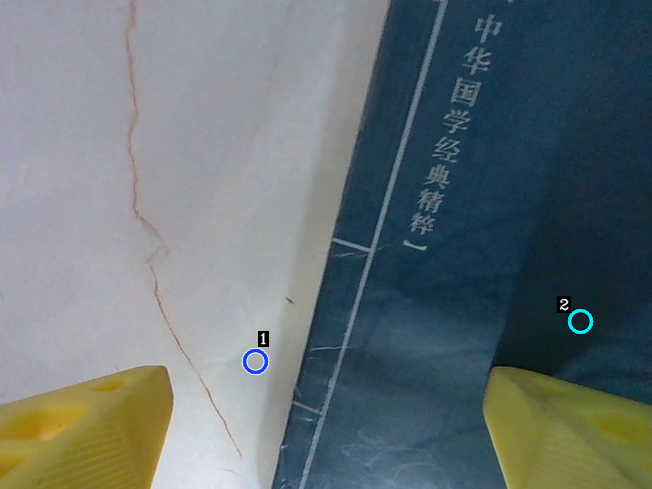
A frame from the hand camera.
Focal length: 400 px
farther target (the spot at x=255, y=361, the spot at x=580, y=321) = The spot at x=255, y=361.
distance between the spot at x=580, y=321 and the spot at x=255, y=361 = 0.084 m.
